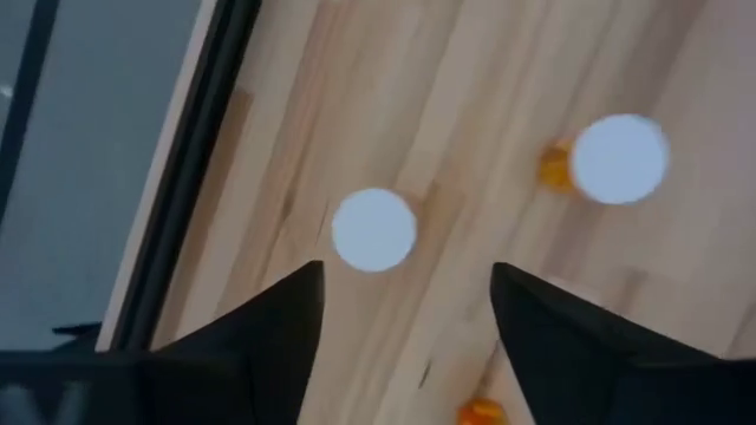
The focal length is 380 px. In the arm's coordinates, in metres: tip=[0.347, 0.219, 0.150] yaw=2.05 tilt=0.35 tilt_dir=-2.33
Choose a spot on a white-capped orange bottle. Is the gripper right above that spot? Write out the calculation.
White-capped orange bottle: at (372, 230)
Spot straight below the gripper: (422, 238)
Offset right in the picture: about -0.026 m
Offset up in the picture: about 0.009 m
Picture right, in the arm's axes = (cos(yaw), sin(yaw)) = (cos(2.05), sin(2.05)) = (-0.461, 0.887)
Picture up, in the arm's axes = (-sin(yaw), cos(yaw)) = (-0.887, -0.461)
Move = offset right * picture right + offset up * picture up = -0.026 * (-0.461, 0.887) + 0.009 * (-0.887, -0.461) = (0.004, -0.027) m
Target = tip + move = (0.347, 0.219) + (0.004, -0.027) = (0.351, 0.192) m
Distance to move = sqrt(0.004^2 + (-0.027)^2) = 0.027 m
Lined up (within 0.02 m)? 0.027 >= 0.02, so no
